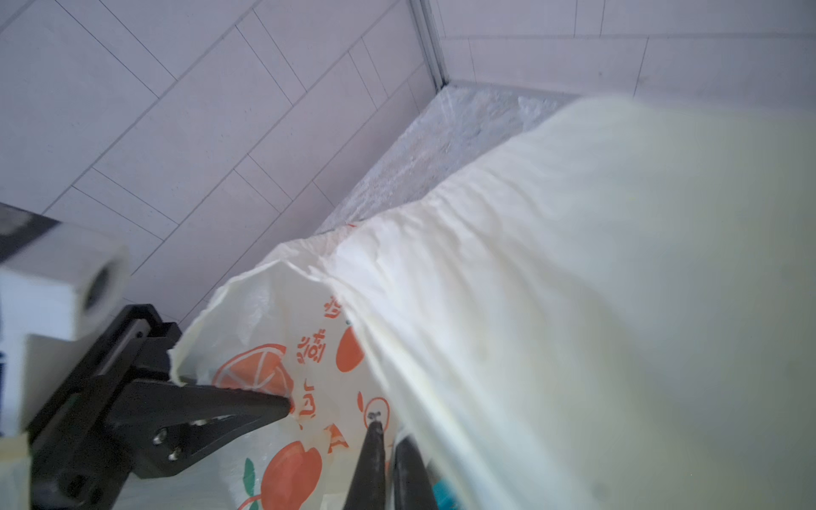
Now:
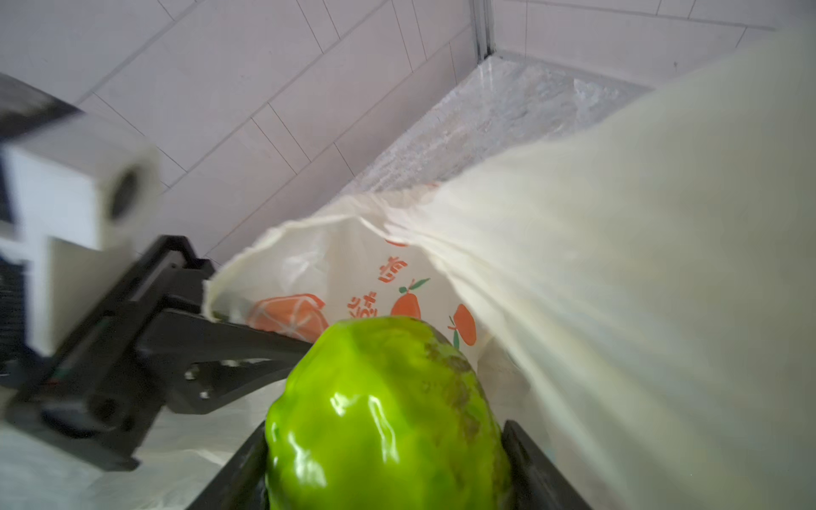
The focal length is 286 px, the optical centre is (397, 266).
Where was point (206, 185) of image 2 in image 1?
[197, 234]
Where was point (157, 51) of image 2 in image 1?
[145, 124]
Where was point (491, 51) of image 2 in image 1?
[446, 82]
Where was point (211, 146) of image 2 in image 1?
[199, 199]
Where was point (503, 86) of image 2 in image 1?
[458, 110]
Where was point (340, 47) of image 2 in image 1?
[308, 98]
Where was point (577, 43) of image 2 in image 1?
[515, 67]
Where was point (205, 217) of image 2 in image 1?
[199, 264]
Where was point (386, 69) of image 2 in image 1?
[352, 111]
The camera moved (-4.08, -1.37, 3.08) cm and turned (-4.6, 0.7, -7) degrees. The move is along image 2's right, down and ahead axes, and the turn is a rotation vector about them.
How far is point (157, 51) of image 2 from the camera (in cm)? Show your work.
In image 1: (145, 124)
Lens distortion: small, but non-square pixels can throw off triangulation
Estimated depth ≈ 38.9 cm
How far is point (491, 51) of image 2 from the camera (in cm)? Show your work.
In image 1: (446, 82)
Lens distortion: small, but non-square pixels can throw off triangulation
Estimated depth ≈ 60.0 cm
